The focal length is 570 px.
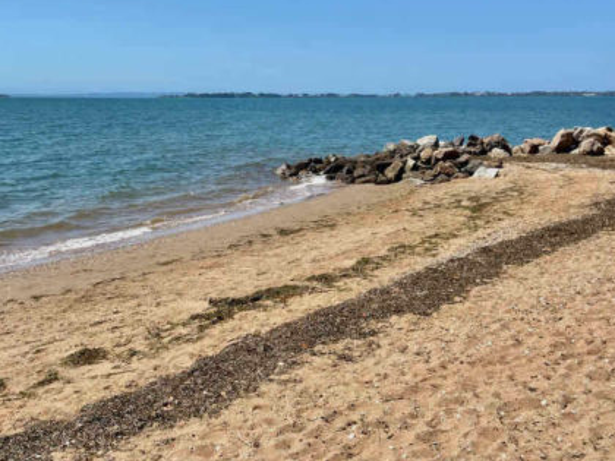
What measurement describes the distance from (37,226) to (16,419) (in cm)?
1341

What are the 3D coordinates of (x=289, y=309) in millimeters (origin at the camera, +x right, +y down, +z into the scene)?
(-330, 1351, 9868)

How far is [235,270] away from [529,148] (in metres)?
26.2

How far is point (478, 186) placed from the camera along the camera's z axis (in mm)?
23312

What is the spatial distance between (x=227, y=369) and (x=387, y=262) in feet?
19.8

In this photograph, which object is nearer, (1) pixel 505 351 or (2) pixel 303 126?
(1) pixel 505 351

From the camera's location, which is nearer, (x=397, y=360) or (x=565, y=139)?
(x=397, y=360)

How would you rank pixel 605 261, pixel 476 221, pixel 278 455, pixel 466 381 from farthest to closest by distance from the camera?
pixel 476 221, pixel 605 261, pixel 466 381, pixel 278 455

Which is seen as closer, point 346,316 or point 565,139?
point 346,316

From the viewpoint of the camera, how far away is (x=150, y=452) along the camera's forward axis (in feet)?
18.7

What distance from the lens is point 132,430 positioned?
6080mm

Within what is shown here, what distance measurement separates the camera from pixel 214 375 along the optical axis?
7.30 metres

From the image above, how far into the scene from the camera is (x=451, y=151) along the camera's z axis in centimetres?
2950

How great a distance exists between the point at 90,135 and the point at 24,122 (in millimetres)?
27570

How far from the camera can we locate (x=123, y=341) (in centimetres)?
886

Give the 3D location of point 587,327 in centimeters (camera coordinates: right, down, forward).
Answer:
(385, 132, 821)

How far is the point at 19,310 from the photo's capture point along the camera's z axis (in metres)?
10.8

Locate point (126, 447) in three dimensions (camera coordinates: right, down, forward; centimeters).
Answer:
(-184, 219, 579)

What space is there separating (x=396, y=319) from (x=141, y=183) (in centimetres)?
2066

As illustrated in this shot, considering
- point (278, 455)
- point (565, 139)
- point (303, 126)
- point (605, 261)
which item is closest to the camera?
point (278, 455)

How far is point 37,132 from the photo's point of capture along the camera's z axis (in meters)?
57.5

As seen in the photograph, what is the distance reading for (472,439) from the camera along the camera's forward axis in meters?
5.70

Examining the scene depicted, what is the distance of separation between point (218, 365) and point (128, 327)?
106 inches
